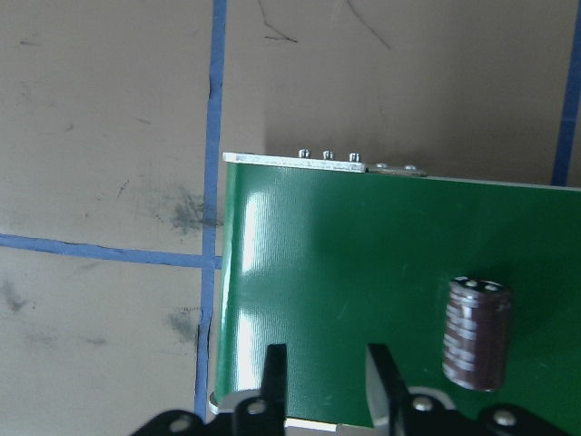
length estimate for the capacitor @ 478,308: 5.6 centimetres
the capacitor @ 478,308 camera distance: 21.3 centimetres
